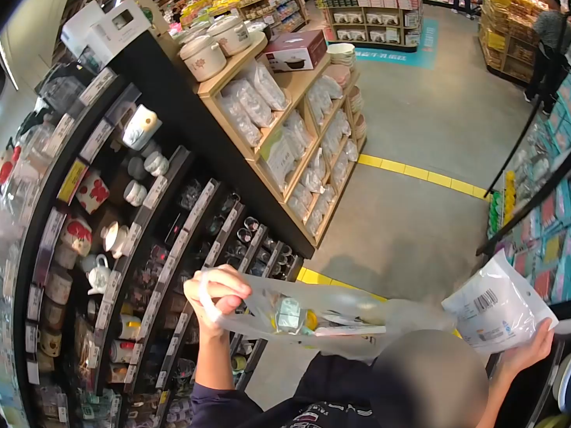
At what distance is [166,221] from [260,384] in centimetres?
129.8

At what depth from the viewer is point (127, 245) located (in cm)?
55.7

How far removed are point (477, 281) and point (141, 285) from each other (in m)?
0.92

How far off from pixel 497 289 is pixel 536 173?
3.335 ft

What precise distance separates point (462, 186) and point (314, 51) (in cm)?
159.6

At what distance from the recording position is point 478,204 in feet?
4.94

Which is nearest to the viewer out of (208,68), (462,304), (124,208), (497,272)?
(497,272)

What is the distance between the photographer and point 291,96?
0.92 meters

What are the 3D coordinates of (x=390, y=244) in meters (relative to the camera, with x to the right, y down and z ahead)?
(0.763, 0.217, 1.622)

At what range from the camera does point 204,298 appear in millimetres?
249

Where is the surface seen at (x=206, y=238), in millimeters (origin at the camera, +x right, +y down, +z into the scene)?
(-298, 91, 870)

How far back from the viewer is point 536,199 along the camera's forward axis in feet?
2.01

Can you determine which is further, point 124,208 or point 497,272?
point 124,208

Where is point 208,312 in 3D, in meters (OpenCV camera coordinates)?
(-0.091, 0.111, 0.248)

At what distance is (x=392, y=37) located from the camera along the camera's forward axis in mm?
2603

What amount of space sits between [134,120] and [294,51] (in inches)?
32.21

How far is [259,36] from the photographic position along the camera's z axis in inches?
25.86

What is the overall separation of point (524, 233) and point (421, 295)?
0.79 m

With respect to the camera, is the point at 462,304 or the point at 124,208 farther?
the point at 124,208

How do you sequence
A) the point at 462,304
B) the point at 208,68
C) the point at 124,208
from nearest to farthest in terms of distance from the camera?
the point at 462,304
the point at 208,68
the point at 124,208

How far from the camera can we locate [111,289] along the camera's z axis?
20.60 inches

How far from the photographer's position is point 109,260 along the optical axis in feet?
1.88

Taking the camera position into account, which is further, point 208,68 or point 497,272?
point 208,68
